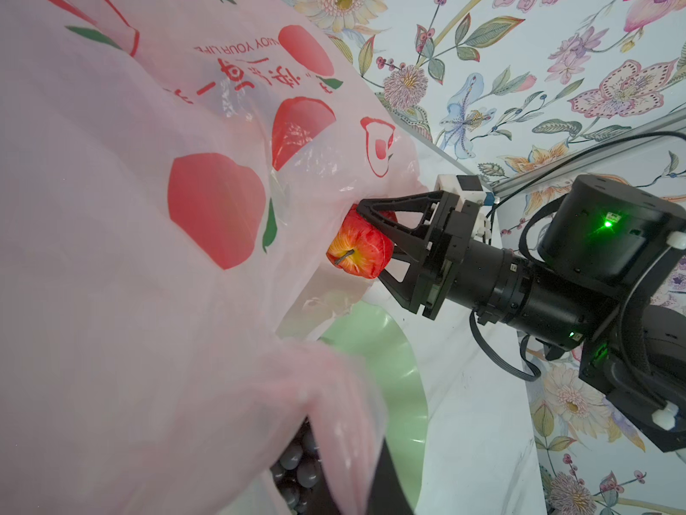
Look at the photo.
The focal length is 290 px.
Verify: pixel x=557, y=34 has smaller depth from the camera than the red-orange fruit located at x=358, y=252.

no

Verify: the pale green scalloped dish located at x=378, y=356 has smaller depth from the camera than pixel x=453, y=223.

no

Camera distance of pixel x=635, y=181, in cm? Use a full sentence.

In camera coordinates, pixel x=635, y=181 has a depth of 60.7 centimeters.

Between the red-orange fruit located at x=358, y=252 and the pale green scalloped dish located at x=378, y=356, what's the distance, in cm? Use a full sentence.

A string stretched from the red-orange fruit located at x=358, y=252 to the pale green scalloped dish located at x=378, y=356 would measure 13.4 centimeters.

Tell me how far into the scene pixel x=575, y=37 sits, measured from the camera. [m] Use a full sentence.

Seen from the camera, pixel x=575, y=37 lies at a depth of 0.441 meters.

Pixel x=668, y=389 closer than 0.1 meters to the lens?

no

